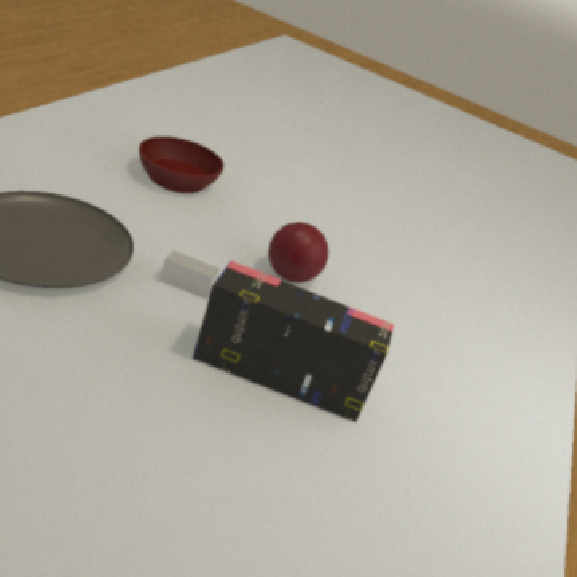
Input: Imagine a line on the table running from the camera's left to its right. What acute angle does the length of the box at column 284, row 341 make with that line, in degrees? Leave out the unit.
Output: 15
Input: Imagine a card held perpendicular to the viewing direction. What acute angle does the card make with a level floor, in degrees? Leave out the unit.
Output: 58
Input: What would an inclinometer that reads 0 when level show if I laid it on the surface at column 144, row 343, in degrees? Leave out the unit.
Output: 0
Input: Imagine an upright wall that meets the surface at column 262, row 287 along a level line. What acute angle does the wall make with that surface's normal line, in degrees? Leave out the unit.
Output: 0
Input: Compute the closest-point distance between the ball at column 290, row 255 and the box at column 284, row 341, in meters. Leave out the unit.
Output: 0.111
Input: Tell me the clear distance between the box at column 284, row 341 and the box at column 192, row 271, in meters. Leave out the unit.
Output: 0.050
